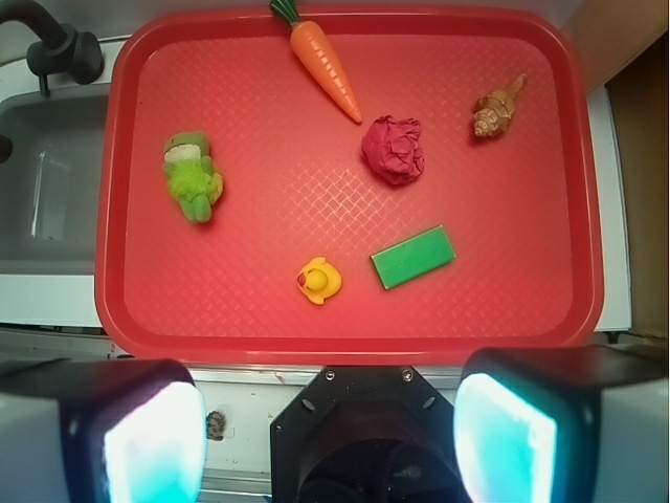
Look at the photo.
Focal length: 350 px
Q: How wide is the crinkled dark-red ball at (393, 148) where the fingers would close on it? Answer in cm. No need to be exact.
A: 5 centimetres
Q: How long is the green block at (412, 257)? Answer in cm. No need to be exact.
A: 6 centimetres
Q: What gripper opening do I need for the green plush frog at (192, 174)? Answer in cm. No need to be exact.
A: 4 centimetres
Q: I'd like the distance from the camera to the toy carrot at (324, 61). Answer in cm. No need to be exact.
A: 29 centimetres
Q: Jaw opening for the green block at (412, 257)? Answer in cm. No need to be exact.
A: 3 centimetres
